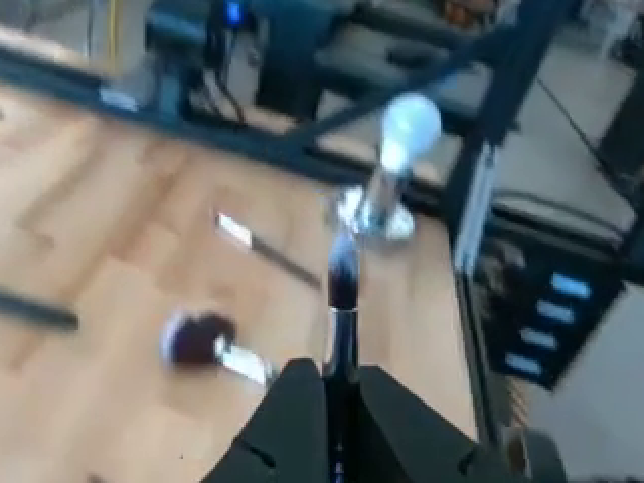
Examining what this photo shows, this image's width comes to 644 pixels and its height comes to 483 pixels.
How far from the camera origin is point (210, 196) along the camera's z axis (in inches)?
26.49

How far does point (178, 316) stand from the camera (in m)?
0.470

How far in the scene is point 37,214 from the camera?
21.77 inches

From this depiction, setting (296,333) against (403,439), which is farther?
(296,333)

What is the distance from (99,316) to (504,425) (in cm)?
31.8

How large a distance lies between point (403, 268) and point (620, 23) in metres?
5.402

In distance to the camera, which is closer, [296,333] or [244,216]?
[296,333]

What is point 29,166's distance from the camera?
615 millimetres

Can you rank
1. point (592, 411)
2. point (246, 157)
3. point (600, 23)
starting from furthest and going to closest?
point (600, 23) > point (592, 411) > point (246, 157)

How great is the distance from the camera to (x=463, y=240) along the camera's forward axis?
72.0cm

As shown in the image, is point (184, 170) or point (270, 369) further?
point (184, 170)

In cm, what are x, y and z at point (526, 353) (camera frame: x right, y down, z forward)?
(26.5, 14.7, 85.9)

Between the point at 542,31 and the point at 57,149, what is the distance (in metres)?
0.506

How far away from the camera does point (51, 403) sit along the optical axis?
382mm

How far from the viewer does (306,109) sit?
1.103 m

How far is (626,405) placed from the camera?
203.8 cm

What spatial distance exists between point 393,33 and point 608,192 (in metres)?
2.795

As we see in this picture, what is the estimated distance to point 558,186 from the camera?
3.549m

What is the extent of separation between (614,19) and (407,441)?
5961 millimetres

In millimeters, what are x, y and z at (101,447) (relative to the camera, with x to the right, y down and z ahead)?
(-129, 121, 368)

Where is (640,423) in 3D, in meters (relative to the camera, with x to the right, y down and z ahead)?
(0.963, 0.553, 1.989)

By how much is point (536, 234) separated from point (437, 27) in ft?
2.094

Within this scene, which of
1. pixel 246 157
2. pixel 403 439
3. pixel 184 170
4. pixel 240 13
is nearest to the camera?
pixel 403 439
